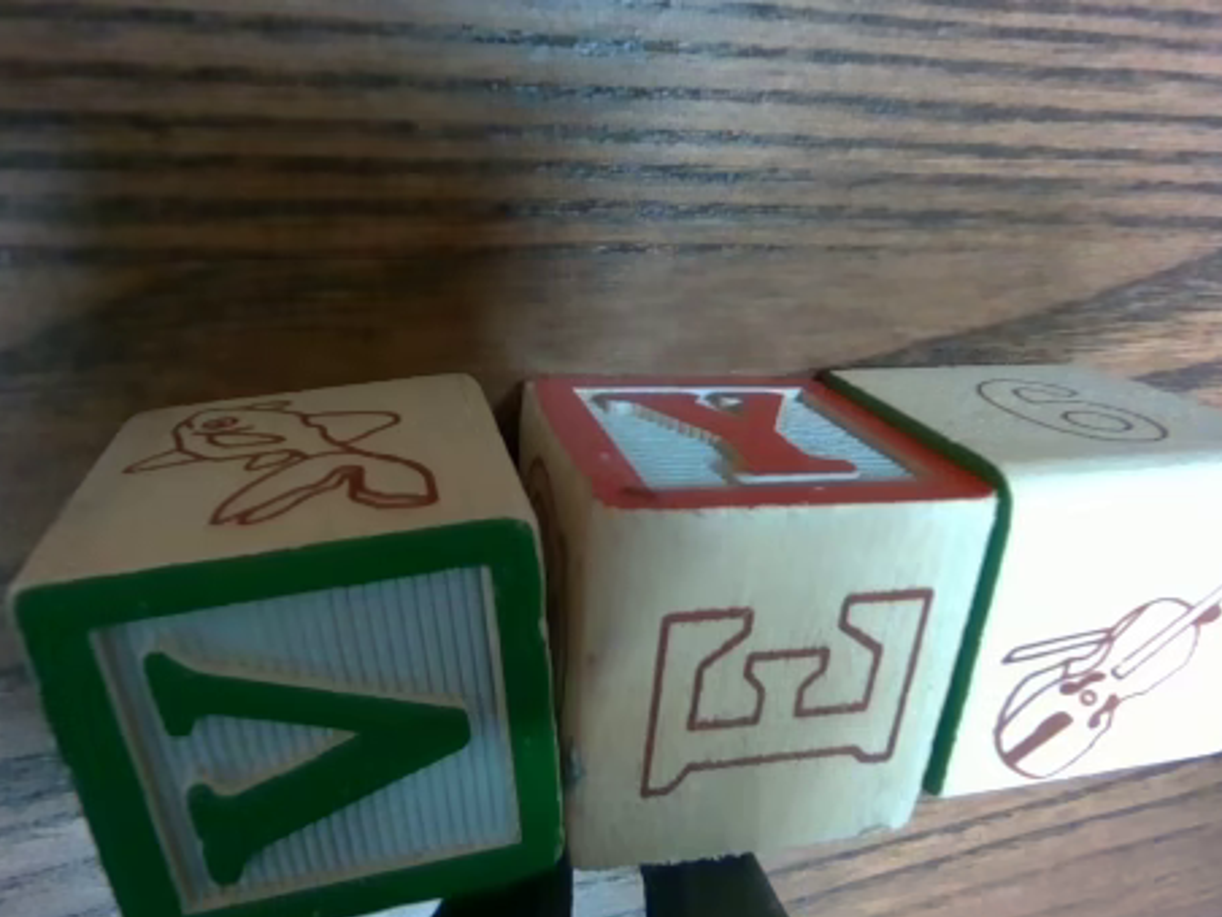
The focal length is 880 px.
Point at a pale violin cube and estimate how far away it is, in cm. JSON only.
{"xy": [1134, 609], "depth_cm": 6.6}
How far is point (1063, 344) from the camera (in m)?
0.091
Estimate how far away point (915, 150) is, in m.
0.079
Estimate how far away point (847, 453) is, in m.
0.065
